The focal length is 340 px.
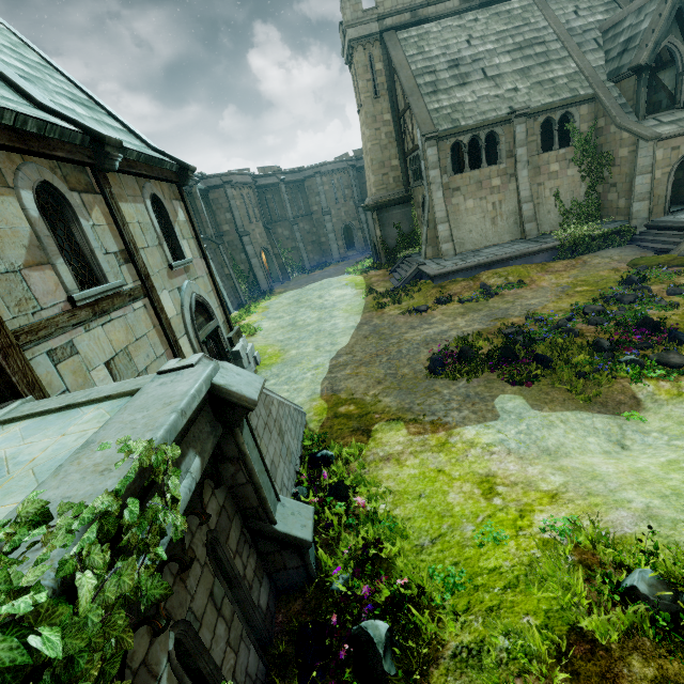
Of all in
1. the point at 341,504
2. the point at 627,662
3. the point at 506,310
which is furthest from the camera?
the point at 506,310

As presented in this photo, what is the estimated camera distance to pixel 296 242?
3731cm

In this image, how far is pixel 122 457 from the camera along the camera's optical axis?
267 cm

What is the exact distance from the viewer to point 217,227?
29016 millimetres

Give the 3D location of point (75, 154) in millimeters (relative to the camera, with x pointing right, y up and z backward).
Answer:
(-5050, 3552, -6477)

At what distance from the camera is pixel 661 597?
11.0 ft

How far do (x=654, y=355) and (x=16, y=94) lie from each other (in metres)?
14.7

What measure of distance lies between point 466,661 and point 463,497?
2402mm

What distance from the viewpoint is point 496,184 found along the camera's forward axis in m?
19.8

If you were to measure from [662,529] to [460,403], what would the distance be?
183 inches

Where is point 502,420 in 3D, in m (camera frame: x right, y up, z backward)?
(3.66, -1.79, -7.79)

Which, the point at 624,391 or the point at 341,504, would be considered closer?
the point at 341,504

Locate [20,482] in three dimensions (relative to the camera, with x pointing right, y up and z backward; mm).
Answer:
(-2647, -1158, -2818)

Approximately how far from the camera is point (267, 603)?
504 centimetres

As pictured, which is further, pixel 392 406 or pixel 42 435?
pixel 392 406

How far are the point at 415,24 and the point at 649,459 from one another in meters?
27.2

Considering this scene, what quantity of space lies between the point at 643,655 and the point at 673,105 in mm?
25490

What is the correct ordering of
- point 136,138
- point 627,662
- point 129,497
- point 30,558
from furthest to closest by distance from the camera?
point 136,138 → point 627,662 → point 129,497 → point 30,558

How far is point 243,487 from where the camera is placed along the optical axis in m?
4.65

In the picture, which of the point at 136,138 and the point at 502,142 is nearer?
the point at 136,138

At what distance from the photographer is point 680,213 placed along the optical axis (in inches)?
689

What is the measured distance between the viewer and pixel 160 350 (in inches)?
322

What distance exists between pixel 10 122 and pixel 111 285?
277cm
